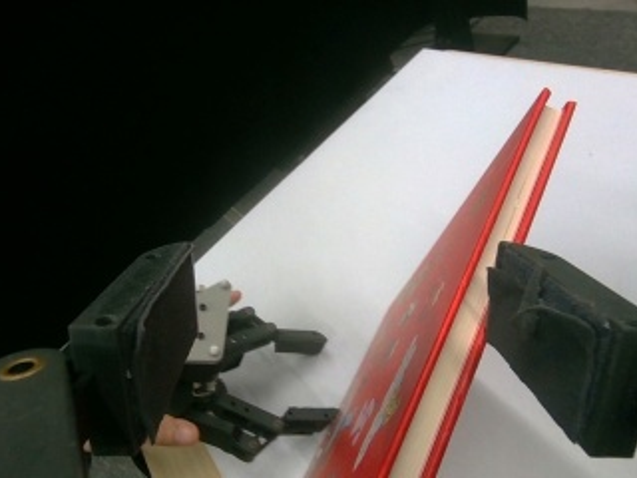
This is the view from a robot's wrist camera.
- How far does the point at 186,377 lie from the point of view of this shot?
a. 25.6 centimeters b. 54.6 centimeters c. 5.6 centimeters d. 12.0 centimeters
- a
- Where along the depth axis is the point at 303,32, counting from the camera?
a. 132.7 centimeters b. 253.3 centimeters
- a
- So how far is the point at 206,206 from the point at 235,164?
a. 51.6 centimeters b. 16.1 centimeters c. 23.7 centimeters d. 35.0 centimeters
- b
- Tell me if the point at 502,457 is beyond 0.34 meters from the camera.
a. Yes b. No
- b
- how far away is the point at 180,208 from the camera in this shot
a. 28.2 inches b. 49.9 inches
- b
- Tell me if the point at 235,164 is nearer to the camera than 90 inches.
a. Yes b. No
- a
